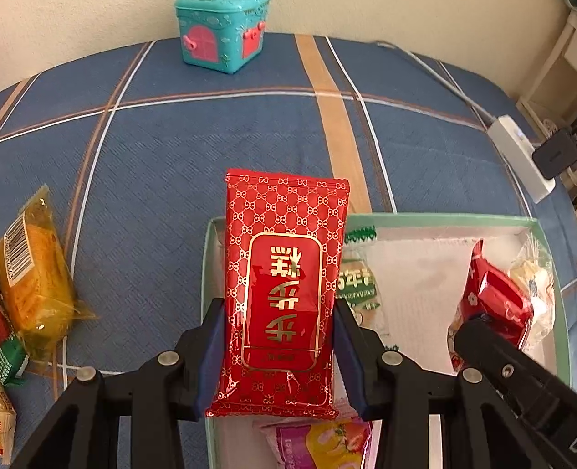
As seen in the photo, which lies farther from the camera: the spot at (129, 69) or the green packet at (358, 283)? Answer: the spot at (129, 69)
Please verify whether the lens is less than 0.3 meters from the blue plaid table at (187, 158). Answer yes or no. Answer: yes
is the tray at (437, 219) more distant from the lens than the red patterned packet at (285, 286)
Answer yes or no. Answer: yes
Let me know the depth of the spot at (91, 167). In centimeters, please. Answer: 18.1 centimeters
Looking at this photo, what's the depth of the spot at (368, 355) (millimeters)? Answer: 82 millimeters
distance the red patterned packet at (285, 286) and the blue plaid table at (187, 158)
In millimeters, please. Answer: 133 millimeters
